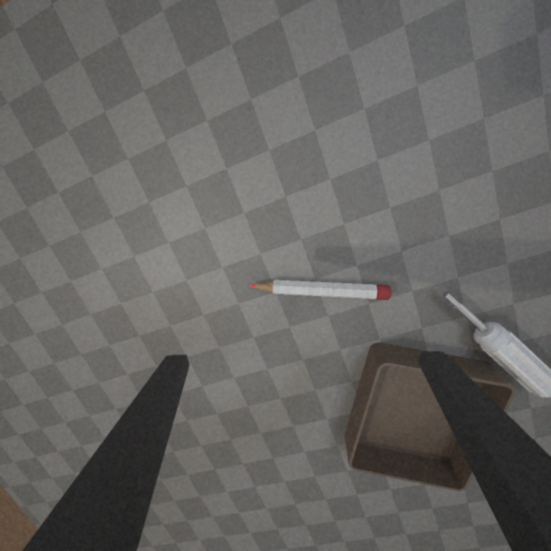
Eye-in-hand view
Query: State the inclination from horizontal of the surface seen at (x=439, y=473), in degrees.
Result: 90°.
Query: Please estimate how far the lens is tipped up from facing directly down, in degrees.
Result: 19°.
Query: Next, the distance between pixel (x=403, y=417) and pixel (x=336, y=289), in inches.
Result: 4.6 in.
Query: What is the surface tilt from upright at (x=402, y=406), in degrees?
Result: 90°.
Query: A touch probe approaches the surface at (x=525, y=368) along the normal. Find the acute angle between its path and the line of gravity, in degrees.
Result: 7°.
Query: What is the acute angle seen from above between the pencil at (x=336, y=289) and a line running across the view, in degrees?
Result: 1°.
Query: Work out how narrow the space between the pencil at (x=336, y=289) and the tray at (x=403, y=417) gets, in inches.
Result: 1.3 in.
